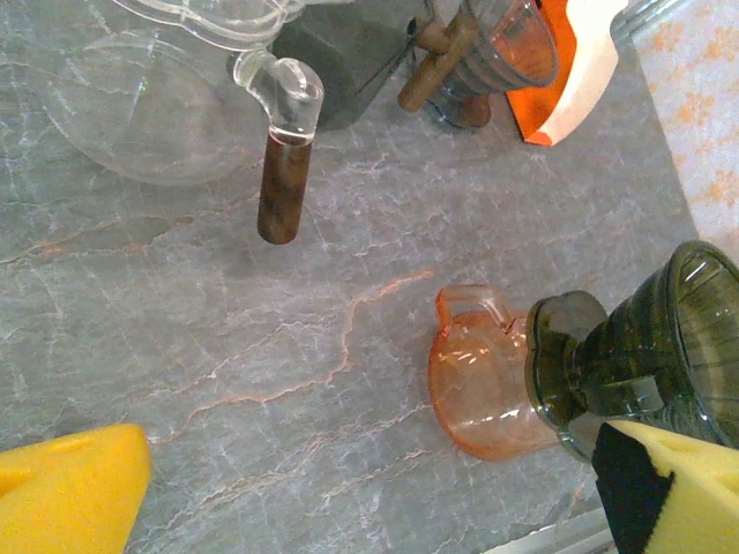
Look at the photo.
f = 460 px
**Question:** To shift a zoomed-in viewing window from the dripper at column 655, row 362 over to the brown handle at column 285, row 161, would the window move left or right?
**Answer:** left

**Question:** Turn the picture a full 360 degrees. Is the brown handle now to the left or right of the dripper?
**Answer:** left

